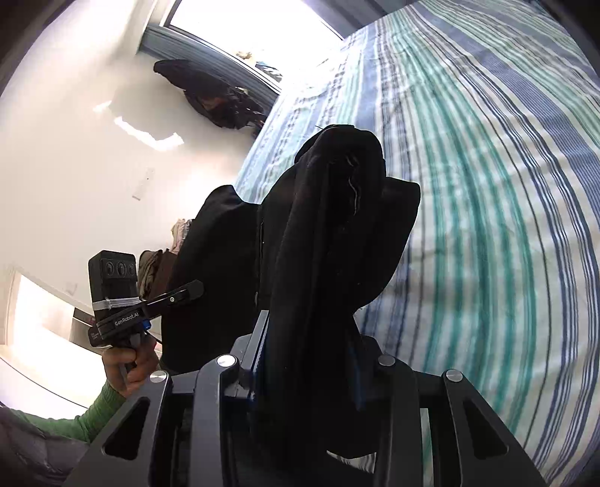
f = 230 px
Input: The surface at (491, 167) is how far from the camera? Round it.
Output: 17 cm
Input: The surface at (202, 85) is how far from the camera? Round it.
Output: 176 cm
Input: The surface at (288, 72) is how far from the camera? Round it.
Output: 247 cm
